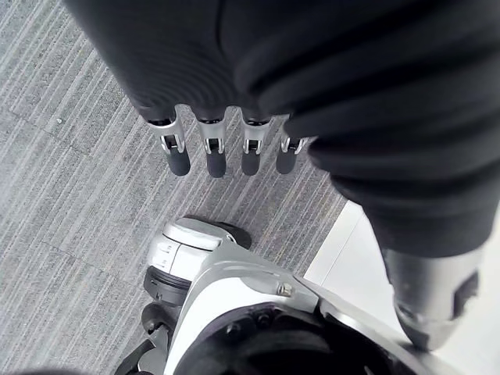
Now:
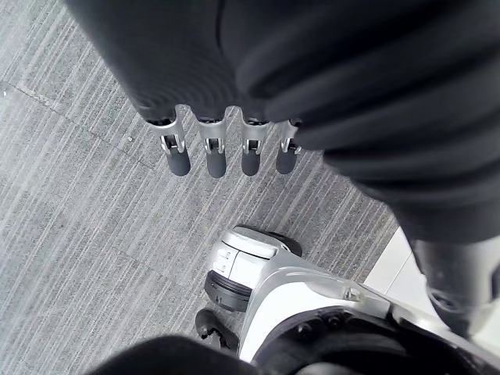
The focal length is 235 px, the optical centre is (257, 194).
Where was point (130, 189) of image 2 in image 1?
[62, 177]
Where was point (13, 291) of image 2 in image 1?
out of view
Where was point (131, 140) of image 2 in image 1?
[61, 122]
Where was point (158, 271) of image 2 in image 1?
[98, 267]
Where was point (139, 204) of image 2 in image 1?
[73, 194]
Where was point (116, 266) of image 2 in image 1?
[48, 263]
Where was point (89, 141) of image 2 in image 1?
[10, 122]
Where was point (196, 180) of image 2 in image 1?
[139, 168]
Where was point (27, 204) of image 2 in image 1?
out of view
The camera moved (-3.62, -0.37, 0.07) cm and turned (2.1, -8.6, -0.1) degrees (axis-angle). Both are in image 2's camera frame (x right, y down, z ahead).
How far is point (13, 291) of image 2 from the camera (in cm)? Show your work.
In image 1: out of view, so can't triangulate
Depth by eye ~ 57.3 cm
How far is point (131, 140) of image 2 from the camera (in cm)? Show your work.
In image 1: (61, 122)
Lens distortion: small
With the camera's turn undone = (61, 122) rotated by (-2.1, 8.6, 0.1) degrees = (116, 138)
Parallax in x = 116 - 131 = -15 px
Pixels from centre = 116 - 257 = -141 px
Depth = (focal length * move right - pixels from centre * move ahead) / parallax = (235 * (-3.62) - (-141) * 0.07) / (-15) = (-850.7 - (-9.87)) / (-15) = -840.83 / (-15) = 56.1 cm
